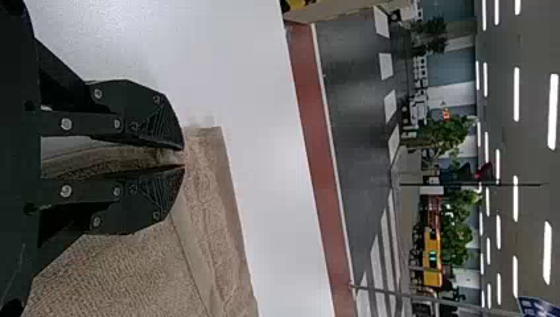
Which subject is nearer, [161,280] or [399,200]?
[161,280]

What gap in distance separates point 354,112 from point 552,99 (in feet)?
11.485

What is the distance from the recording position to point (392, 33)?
26.309 ft

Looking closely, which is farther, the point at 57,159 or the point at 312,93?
the point at 312,93

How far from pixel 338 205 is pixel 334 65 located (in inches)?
62.30

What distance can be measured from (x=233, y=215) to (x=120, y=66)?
5.67 inches

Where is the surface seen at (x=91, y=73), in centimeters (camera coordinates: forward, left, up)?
(16.8, 11.2, 5.0)

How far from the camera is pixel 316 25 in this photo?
281.9 centimetres

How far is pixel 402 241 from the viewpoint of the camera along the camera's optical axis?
7.076 m

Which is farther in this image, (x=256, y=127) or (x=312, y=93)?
(x=312, y=93)

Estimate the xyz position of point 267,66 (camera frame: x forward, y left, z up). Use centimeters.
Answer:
(33.7, 1.5, 10.7)

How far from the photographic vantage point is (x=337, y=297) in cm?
290.0

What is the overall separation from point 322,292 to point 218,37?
38.9cm

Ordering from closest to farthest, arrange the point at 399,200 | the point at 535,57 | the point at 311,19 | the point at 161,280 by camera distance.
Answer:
1. the point at 161,280
2. the point at 311,19
3. the point at 535,57
4. the point at 399,200

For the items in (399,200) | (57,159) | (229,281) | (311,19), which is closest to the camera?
(57,159)

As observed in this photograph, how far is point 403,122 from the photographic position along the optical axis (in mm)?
8994

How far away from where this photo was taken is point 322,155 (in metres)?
2.758

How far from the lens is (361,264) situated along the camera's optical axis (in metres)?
3.776

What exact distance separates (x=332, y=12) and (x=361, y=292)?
3.322m

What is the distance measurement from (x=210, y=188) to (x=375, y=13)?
6.741m

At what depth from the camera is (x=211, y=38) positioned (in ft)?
0.847

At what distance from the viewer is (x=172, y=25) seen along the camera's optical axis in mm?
221

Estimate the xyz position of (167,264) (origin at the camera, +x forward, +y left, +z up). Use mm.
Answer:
(200, 80, -76)
